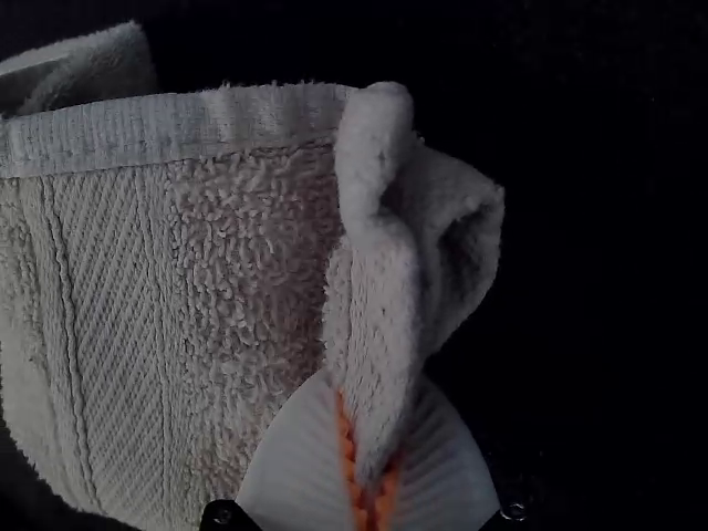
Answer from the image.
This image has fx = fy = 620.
How far into the scene is pixel (55,18), counting from the camera?
=> Approximately 19.3 centimeters.
